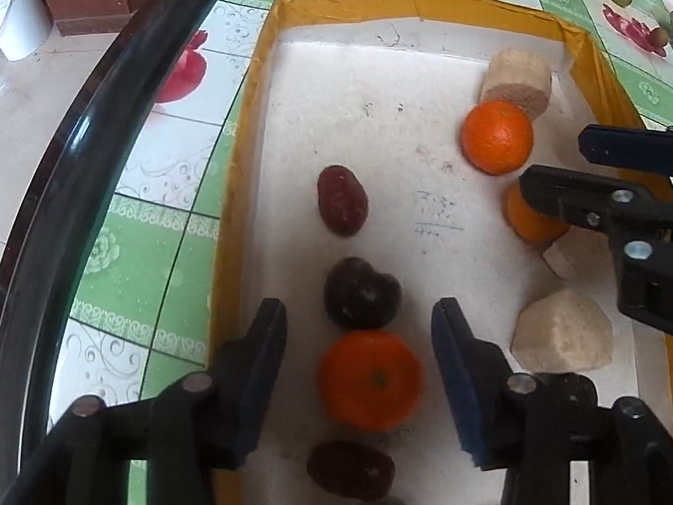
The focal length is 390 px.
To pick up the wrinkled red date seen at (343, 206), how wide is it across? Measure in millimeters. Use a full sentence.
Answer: The width across the wrinkled red date seen at (343, 206) works out to 19 mm.
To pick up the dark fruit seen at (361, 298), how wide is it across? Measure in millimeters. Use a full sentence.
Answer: The width across the dark fruit seen at (361, 298) works out to 27 mm.
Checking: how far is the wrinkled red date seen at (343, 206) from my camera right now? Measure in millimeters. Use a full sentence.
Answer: From the viewpoint of this photo, the wrinkled red date seen at (343, 206) is 149 mm away.
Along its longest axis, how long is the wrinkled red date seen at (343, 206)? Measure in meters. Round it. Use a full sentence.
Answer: In the real world, the longest dimension of the wrinkled red date seen at (343, 206) is about 0.03 m.
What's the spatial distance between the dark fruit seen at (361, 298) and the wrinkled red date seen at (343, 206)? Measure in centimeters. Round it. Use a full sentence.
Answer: The dark fruit seen at (361, 298) and the wrinkled red date seen at (343, 206) sit about 4 cm from each other.
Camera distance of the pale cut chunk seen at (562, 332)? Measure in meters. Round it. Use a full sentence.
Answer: The pale cut chunk seen at (562, 332) appears at a camera distance of 0.12 m.
